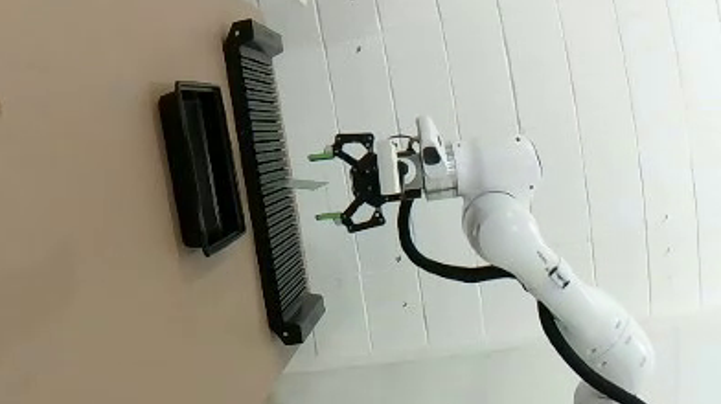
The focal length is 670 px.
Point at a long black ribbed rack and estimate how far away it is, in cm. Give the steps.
Pixel: (295, 309)
Opposite edges: (247, 21), (300, 342)
Span in pixels = sqrt((300 - 247)^2 + (342 - 21)^2) = 325 px
Actual span ≈ 47.0 cm
Distance from the camera = focal length * actual span / span in pixels = 670 * 47.0 / 325 = 96.9 cm
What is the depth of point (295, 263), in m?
1.070
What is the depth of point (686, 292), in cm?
188.6
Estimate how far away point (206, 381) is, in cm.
71.8
